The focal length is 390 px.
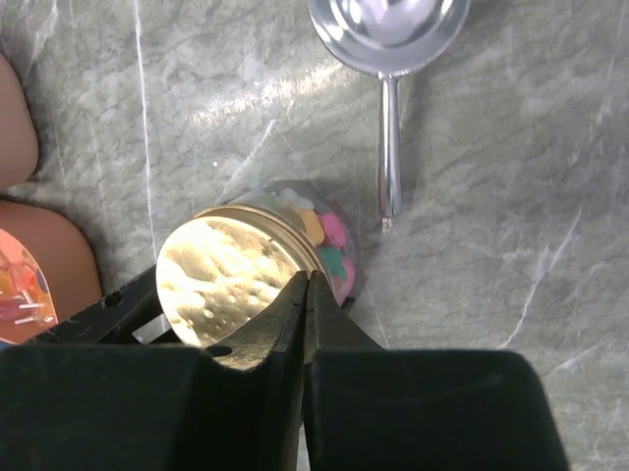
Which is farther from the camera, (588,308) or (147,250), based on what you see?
(147,250)

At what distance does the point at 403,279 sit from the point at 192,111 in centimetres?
15.0

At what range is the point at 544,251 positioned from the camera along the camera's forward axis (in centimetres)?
18.1

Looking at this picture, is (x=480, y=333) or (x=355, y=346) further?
(x=480, y=333)

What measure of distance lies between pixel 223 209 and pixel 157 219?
0.365 feet

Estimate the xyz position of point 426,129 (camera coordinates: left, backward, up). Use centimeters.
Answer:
(-4.8, -17.9, 4.8)

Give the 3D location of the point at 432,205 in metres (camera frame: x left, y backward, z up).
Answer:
(-0.055, -0.191, 0.014)

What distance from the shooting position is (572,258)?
178 mm

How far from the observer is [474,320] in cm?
20.6

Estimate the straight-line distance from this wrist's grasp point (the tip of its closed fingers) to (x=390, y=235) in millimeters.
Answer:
71

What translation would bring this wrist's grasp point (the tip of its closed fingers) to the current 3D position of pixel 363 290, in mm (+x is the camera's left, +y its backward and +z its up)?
(-29, -73, -15)

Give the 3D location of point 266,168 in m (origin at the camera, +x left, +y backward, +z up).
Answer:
(0.030, -0.214, 0.036)

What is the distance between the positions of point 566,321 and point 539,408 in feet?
0.622

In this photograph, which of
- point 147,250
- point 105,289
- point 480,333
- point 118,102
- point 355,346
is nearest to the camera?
point 355,346

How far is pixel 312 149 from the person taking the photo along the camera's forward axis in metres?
0.201

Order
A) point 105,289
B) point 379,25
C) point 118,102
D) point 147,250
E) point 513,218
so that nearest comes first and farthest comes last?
point 379,25 < point 513,218 < point 118,102 < point 147,250 < point 105,289

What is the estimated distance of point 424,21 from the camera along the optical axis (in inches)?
5.74

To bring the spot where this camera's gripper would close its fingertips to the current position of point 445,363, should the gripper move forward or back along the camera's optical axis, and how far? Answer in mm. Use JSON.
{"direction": "back", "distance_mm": 115}

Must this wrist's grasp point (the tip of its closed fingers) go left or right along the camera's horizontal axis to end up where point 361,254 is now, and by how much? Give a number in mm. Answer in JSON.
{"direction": "right", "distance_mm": 27}

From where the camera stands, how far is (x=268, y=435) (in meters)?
0.061

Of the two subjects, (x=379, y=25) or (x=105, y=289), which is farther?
(x=105, y=289)

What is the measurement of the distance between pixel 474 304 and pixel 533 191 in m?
0.065

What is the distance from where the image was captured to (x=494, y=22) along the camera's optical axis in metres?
0.155

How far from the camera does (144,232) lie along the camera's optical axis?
0.262 meters

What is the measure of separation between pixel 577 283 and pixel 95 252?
308 mm

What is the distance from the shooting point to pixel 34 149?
25.7 cm

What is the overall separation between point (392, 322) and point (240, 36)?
0.568ft
